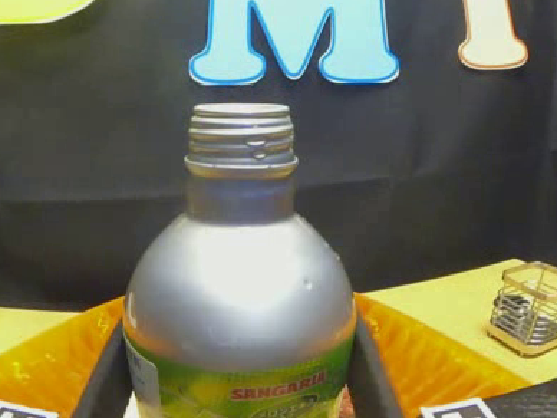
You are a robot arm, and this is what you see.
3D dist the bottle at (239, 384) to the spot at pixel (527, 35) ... 942 mm
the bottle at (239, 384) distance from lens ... 106 mm
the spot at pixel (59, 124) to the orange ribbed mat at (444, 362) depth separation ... 447 mm
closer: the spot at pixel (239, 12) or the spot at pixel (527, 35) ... the spot at pixel (239, 12)
